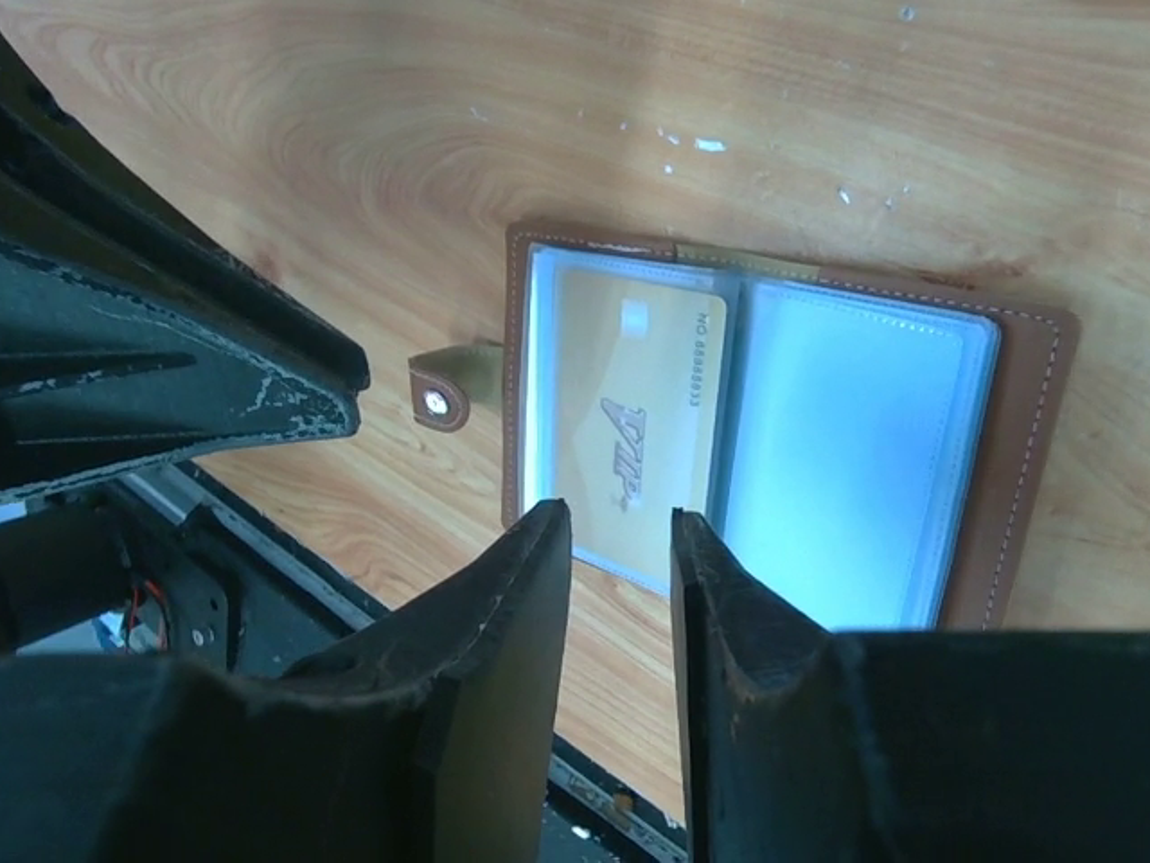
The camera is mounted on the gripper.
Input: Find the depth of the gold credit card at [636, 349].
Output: Around 211 millimeters
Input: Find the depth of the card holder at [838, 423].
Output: Around 183 millimeters
